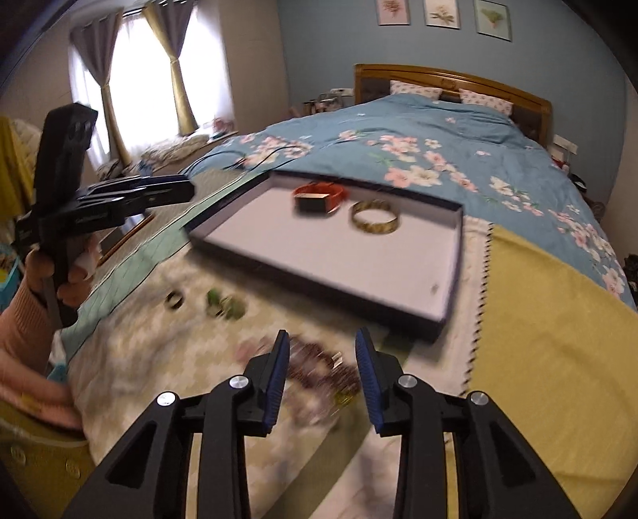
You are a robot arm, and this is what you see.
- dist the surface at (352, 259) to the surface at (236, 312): 5 inches
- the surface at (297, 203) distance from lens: 12 inches
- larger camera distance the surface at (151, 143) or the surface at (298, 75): the surface at (298, 75)
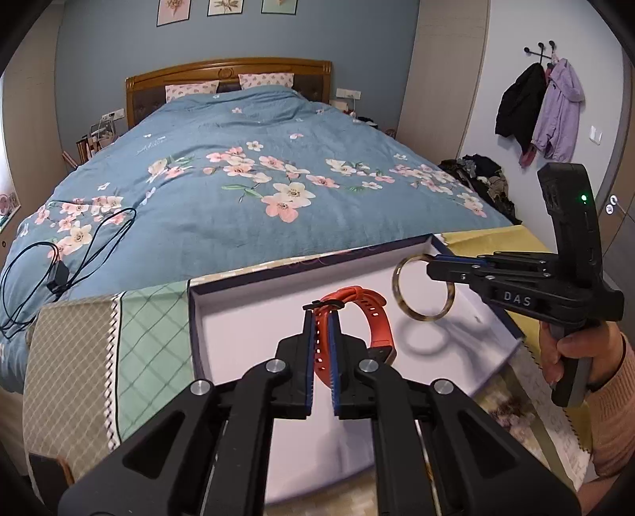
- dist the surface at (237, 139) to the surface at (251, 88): 43 inches
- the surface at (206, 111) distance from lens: 48 inches
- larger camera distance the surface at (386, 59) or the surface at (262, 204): the surface at (386, 59)
